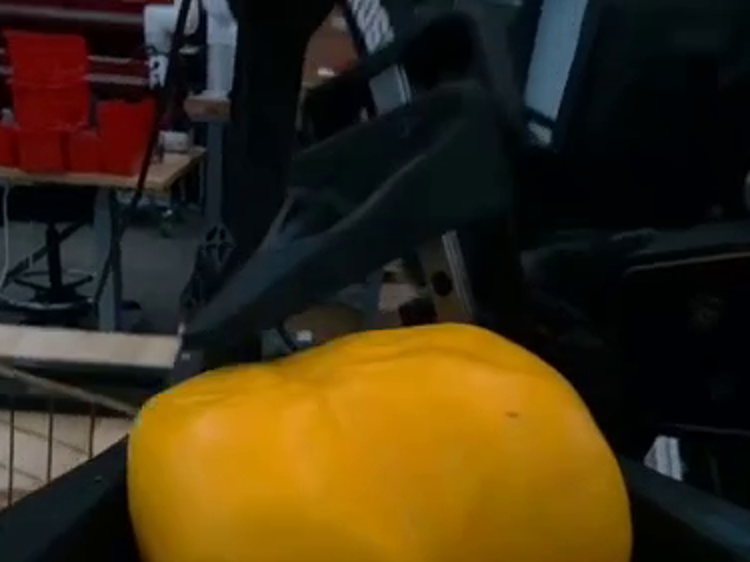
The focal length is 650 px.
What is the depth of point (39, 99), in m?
1.834
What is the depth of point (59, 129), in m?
1.863
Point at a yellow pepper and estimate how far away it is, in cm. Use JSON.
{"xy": [379, 513], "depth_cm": 7.1}
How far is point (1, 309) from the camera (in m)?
2.681
